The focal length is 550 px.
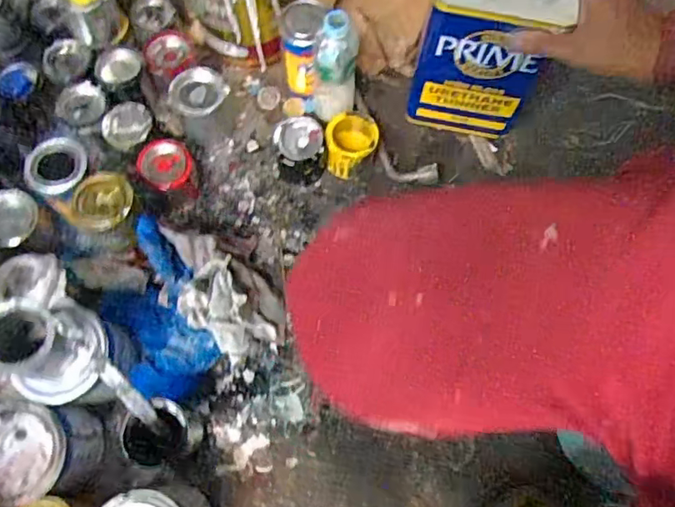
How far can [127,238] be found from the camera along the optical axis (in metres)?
0.701

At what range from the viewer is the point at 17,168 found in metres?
0.769

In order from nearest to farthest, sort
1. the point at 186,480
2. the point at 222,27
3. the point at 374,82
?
1. the point at 186,480
2. the point at 222,27
3. the point at 374,82

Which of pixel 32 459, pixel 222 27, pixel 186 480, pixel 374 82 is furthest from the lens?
pixel 374 82

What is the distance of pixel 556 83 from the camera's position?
705mm

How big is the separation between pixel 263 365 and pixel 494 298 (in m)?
0.444

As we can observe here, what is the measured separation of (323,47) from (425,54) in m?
0.134

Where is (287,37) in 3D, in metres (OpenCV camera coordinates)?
(-0.068, -0.297, 0.750)

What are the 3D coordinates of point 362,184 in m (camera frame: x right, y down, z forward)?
(0.037, -0.103, 0.821)

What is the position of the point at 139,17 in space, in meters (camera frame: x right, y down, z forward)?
(-0.301, -0.358, 0.831)

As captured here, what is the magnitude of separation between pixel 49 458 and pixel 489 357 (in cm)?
47.6

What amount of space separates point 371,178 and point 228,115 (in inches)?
9.58

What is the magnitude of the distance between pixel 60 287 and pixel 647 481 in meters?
0.645

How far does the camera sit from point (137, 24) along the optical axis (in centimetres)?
85.0

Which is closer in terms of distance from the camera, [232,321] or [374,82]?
[232,321]

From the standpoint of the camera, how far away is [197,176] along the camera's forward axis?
2.654ft

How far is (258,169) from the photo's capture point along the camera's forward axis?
83.1cm

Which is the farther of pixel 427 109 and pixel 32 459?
pixel 427 109

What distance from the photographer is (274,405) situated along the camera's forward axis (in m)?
0.726

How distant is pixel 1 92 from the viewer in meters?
0.761

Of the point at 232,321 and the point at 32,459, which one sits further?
the point at 232,321

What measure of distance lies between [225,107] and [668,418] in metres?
0.722

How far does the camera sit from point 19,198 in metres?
0.716
